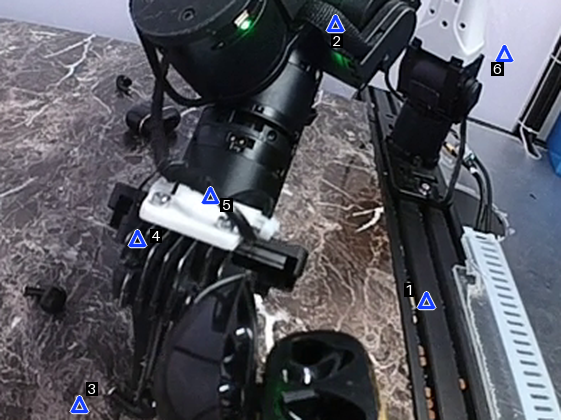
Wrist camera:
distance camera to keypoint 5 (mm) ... 180
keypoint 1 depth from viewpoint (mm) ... 378
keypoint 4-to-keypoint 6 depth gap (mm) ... 537
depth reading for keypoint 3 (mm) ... 239
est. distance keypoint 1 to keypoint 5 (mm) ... 256
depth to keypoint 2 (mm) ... 237
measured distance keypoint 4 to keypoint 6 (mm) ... 717
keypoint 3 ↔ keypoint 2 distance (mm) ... 242
